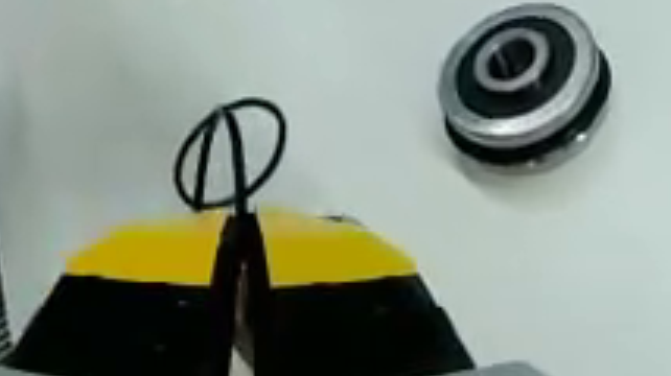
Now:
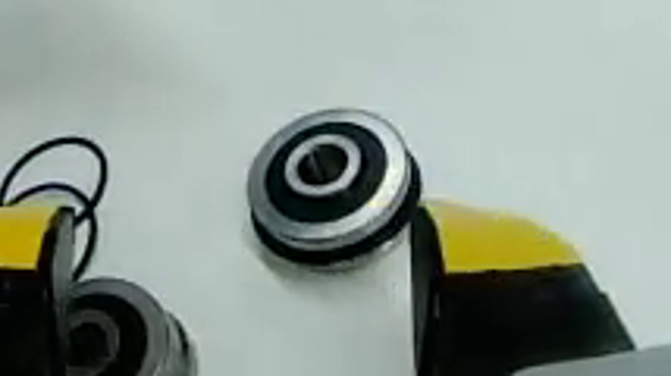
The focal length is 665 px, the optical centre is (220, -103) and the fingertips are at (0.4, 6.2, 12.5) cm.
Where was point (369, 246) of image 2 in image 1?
[569, 132]
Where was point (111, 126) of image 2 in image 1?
[280, 81]
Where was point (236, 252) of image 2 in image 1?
[434, 169]
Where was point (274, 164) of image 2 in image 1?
[462, 67]
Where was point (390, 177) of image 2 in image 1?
[579, 61]
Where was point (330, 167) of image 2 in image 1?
[519, 61]
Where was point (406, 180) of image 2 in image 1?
[594, 64]
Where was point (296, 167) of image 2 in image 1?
[485, 66]
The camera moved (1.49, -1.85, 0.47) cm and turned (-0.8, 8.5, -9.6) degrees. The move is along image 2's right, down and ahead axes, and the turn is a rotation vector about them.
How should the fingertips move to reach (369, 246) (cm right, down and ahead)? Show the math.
Match in image 1: (569, 132)
Lens distortion: significant, but it mostly cancels in the depth
Corrected for the turn = (569, 132) rotated by (0.8, -8.5, 9.6) degrees = (411, 152)
Parallax in y = 152 − 246 = -94 px
Pixels from centre = 152 − (-103) = 255 px
Depth = (focal length × move down − pixels from centre × move ahead) / parallax = (665 × (-1.85) − 255 × 0.47) / (-94) = (-1230.25 − 119.85) / (-94) = -1350.1 / (-94) = 14.4 cm
Right of the camera ≈ 3.7 cm
Down from the camera ≈ 8.6 cm
Offset = (right, down, depth) − fingertips = (3.7, 8.6, 14.4) − (0.4, 6.2, 12.5) = (3.3, 2.4, 1.9) cm
Would the fingertips close on that exact spot? no
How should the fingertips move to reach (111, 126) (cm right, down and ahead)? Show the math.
Match in image 1: (280, 81)
Lens distortion: too large to triangulate
Estimated depth ≈ 22.0 cm
Right of the camera ≈ -3.8 cm
Down from the camera ≈ 8.0 cm
Offset = (right, down, depth) − fingertips = (-3.8, 8.0, 22.0) − (0.4, 6.2, 12.5) = (-4.2, 1.8, 9.5) cm
Would the fingertips close on that exact spot? no
